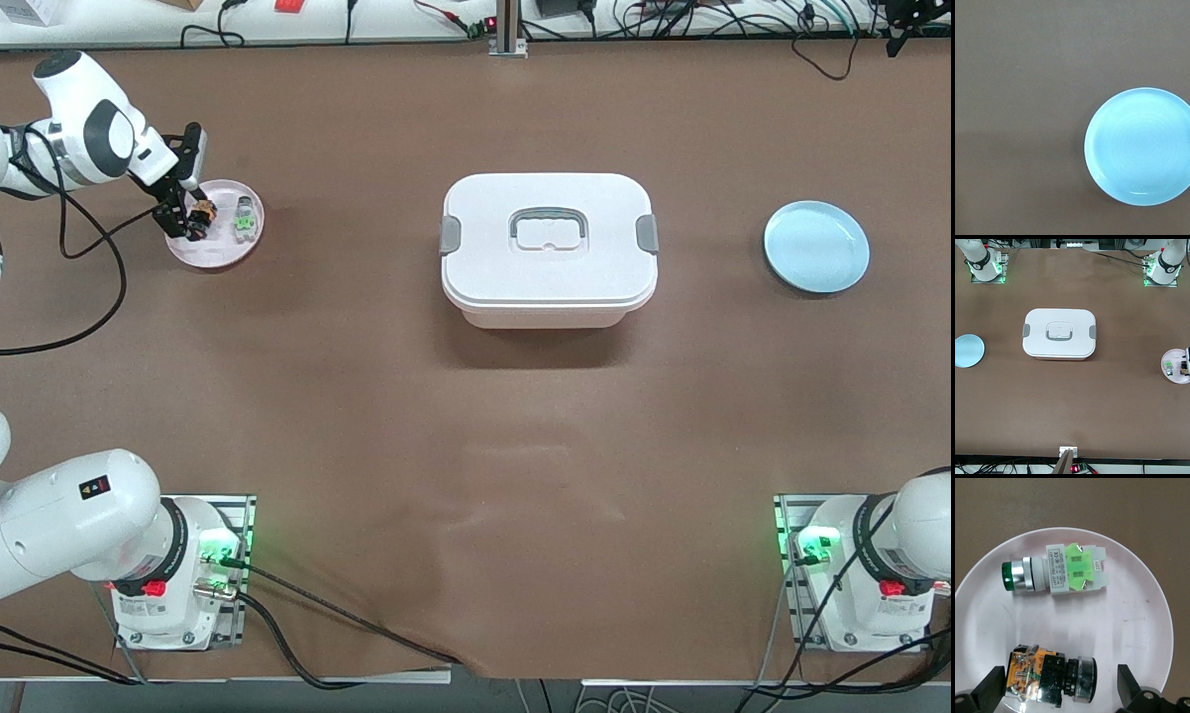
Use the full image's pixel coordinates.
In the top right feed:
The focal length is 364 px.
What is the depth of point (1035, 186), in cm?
57.7
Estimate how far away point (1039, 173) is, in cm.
57.3
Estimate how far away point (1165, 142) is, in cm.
56.4
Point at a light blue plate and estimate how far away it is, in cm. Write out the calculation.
Pixel: (1143, 144)
Edge pixels: (1145, 87), (1145, 205)
Size in pixels = 205 - 87 = 118 px
Real size: about 18.3 cm
Depth = focal length * real size / size in pixels = 364 * 18.3 / 118 = 56.5 cm
